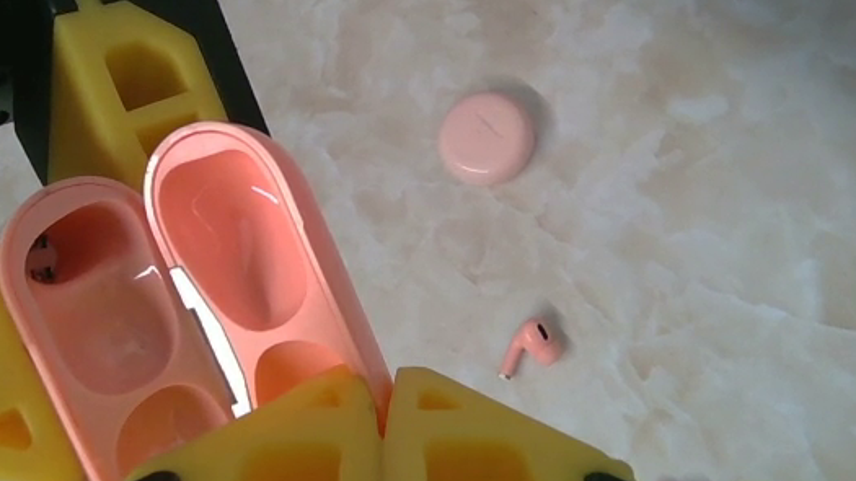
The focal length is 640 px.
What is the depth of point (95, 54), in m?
0.091
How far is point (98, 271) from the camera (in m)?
0.090
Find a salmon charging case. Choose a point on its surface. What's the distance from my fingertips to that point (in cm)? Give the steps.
Where the fingertips would meet: pixel (386, 402), depth: about 9.3 cm
Salmon charging case: pixel (173, 307), depth: about 9.1 cm
Ahead = object depth - fingertip depth = 9.1 - 9.3 = -0.2 cm
Right of the fingertips: about -3.0 cm
Down from the fingertips: about -1.4 cm
Distance = sqrt(ahead^2 + right^2 + down^2) = sqrt((-0.2)^2 + (-3.0)^2 + (-1.4)^2) = 3.3 cm
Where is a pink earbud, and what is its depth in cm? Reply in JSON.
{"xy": [535, 339], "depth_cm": 28.8}
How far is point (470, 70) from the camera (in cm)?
35.8
